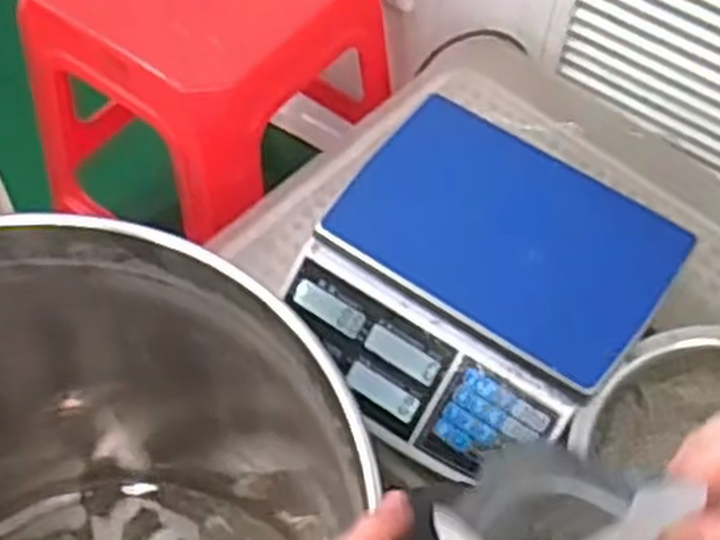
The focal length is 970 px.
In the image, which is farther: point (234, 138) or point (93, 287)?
point (234, 138)

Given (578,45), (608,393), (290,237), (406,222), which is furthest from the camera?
(578,45)

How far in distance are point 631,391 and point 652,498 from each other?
1.370 feet

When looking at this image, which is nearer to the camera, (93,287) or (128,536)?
(93,287)

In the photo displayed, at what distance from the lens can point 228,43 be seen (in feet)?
3.12

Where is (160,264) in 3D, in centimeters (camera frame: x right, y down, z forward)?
(-16.1, -0.5, 79.0)

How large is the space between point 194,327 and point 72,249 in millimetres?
116

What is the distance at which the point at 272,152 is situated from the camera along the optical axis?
159.2 cm

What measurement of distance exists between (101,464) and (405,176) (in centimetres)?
56.8

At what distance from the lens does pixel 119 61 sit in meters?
0.94

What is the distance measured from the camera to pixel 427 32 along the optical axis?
1232mm

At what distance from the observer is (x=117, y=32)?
948 millimetres

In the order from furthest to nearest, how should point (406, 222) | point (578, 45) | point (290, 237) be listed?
point (578, 45) > point (290, 237) > point (406, 222)

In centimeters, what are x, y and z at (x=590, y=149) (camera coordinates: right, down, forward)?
(24.5, -12.8, 102.7)

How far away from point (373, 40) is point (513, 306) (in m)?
0.43

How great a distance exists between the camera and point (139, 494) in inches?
45.81

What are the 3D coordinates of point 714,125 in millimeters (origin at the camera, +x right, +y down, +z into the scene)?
(405, -165, 1098)

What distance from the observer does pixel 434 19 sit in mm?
1218

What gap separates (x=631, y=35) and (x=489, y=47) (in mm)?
160

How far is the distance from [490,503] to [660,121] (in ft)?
2.73

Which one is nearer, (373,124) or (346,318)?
(346,318)

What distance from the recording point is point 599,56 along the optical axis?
112.1cm

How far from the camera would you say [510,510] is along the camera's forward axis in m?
0.40
